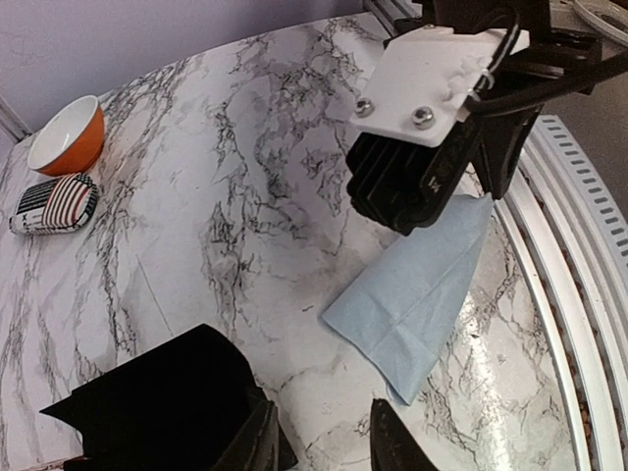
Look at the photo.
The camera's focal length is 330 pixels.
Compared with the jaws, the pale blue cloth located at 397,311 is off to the right.
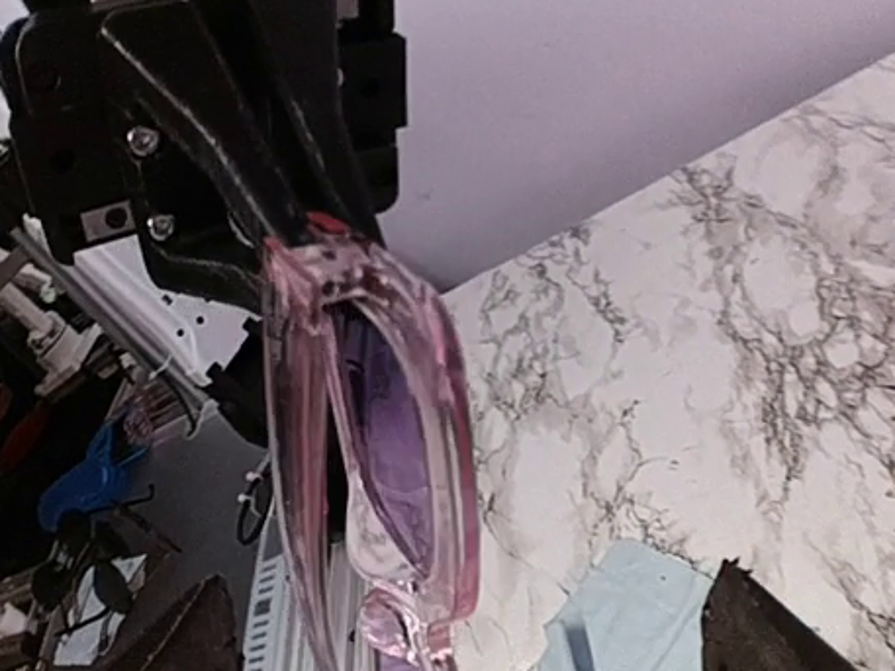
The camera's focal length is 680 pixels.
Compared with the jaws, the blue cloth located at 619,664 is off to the right.
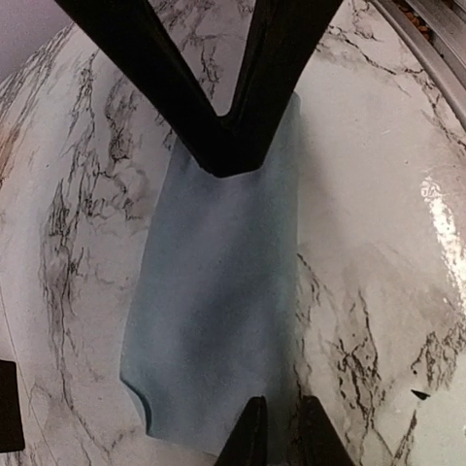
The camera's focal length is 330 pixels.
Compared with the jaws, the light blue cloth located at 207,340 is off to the left.
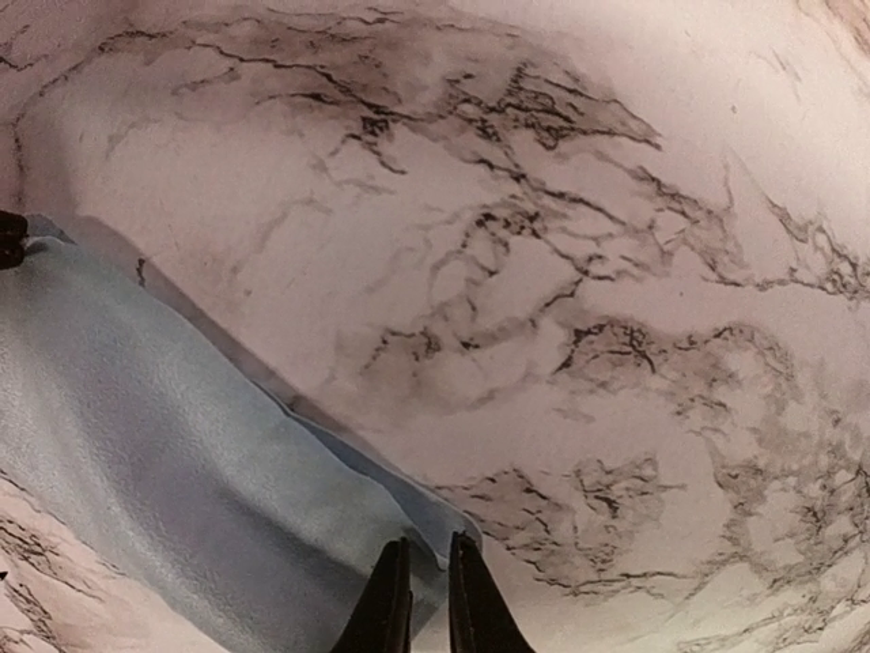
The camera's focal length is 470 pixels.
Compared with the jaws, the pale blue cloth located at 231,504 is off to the left.
